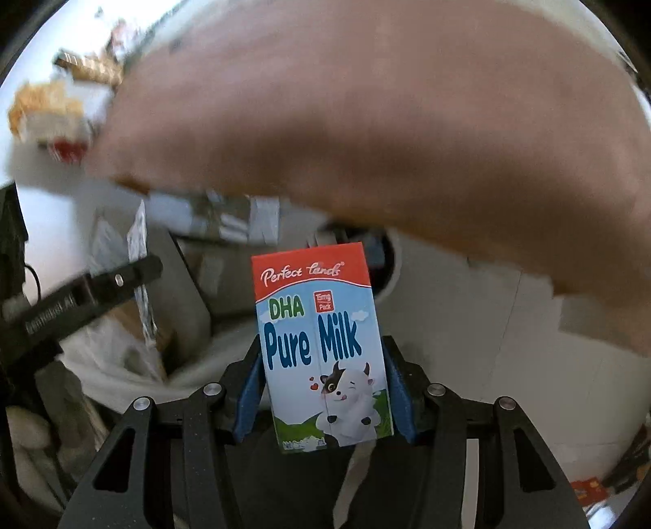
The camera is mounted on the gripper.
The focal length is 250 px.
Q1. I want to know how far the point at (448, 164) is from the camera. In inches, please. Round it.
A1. 5

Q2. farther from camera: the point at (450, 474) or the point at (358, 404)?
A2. point at (358, 404)

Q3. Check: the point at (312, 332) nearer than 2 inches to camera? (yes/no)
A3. No

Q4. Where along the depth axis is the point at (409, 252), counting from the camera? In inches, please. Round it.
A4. 32

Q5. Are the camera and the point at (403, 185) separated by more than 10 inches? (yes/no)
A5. No

